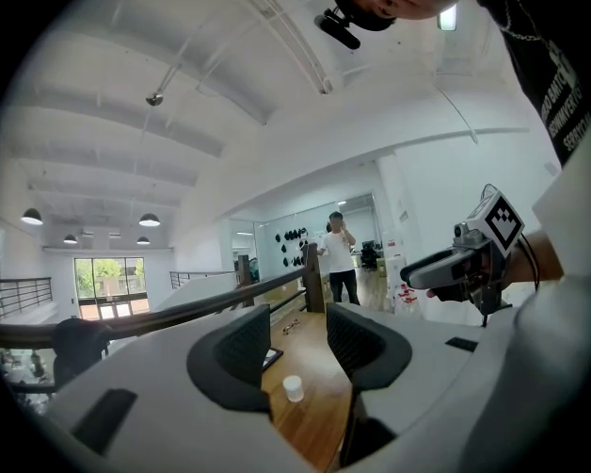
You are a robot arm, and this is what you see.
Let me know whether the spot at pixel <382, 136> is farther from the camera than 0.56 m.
yes
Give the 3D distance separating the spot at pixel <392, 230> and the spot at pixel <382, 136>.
1.52 m
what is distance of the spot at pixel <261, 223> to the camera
4.63 m
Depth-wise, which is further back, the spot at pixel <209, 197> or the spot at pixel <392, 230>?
the spot at pixel <209, 197>
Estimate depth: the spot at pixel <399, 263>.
2.01 m
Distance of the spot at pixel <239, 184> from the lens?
2.43 m
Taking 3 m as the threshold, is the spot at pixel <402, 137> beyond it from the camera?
no
